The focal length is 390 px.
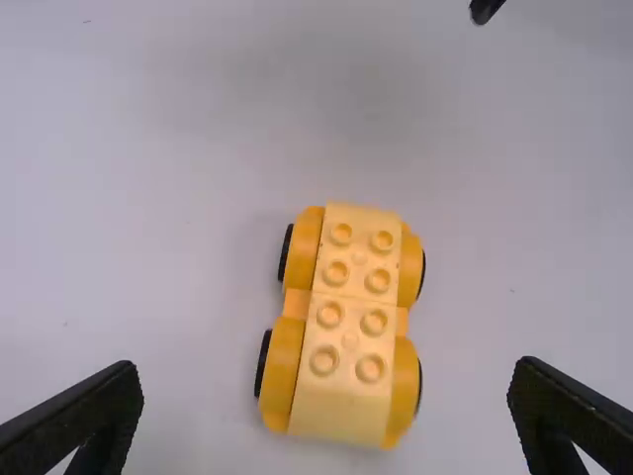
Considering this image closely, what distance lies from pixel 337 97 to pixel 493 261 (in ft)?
0.442

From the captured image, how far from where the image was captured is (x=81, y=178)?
0.195 meters

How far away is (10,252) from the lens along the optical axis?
17.4 centimetres

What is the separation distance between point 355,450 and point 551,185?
18.8 centimetres

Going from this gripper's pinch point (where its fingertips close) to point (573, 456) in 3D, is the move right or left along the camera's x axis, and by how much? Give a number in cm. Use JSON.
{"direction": "right", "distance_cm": 5.1}

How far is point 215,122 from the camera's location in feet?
0.725

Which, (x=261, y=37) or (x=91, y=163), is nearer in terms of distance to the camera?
(x=91, y=163)

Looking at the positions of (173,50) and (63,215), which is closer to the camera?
(63,215)

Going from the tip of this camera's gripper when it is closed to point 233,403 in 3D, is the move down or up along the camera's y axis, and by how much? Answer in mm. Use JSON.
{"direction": "down", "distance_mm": 33}

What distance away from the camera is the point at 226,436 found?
0.503 ft

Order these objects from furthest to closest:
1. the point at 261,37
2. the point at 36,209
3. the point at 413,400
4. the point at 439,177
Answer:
the point at 261,37
the point at 439,177
the point at 36,209
the point at 413,400

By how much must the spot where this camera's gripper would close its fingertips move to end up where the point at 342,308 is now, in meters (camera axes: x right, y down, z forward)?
(0.006, -0.010, 0.045)

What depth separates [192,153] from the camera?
0.688ft

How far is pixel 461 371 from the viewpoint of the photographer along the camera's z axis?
0.176m

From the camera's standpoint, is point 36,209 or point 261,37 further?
point 261,37

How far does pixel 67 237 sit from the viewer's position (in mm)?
181

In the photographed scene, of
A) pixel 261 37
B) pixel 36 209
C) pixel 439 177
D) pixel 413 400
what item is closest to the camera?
pixel 413 400

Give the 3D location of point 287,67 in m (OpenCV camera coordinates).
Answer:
(-0.024, -0.112, 0.248)

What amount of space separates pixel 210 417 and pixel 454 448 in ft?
0.337

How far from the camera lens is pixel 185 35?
249 millimetres

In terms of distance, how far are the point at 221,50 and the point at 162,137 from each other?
77mm

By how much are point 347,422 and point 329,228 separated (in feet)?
0.237

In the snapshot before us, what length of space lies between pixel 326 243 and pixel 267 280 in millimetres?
45

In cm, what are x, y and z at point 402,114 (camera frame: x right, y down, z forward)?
(4.8, -8.0, 24.2)

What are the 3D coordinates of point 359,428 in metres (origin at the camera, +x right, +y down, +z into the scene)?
(0.012, 0.067, 0.136)

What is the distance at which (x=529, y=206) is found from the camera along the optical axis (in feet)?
0.732

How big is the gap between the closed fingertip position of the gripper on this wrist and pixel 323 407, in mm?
45
